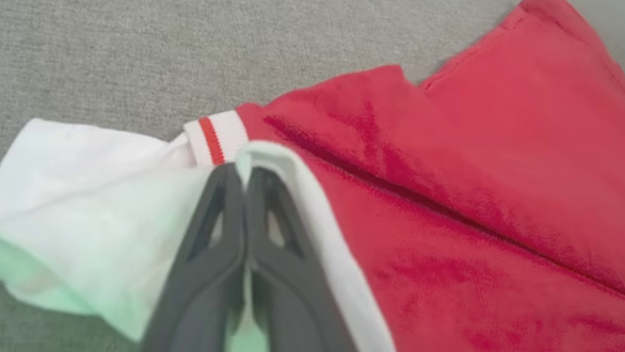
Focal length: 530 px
Q: I'm trying to tell which is farther from the camera, the point at column 512, row 127 or the point at column 237, row 61.
A: point at column 512, row 127
Q: I'm trying to tell which is farther from the camera, the point at column 487, row 323 or the point at column 94, row 331.
A: point at column 487, row 323
Q: Report the point-to-point distance between the point at column 171, row 105 and the point at column 37, row 66. I need it in millimetres. Roughly is fine. Just the number.
A: 46
Q: Camera distance of the point at column 335, row 118 (millimetres)? Roughly is fine. Just the number.
A: 175
Q: How far apart, point to point, are the point at column 335, row 118 and the point at column 237, row 61 (millimetres)? Roughly is fine. Just the number.
A: 52
Q: From the camera, how far is the point at column 171, row 105 (millimetres)? Roughly is fine. Just the number.
A: 177
Q: From the camera, how far is the point at column 37, row 66 (millimetres)? Roughly is fine. Just the number.
A: 164
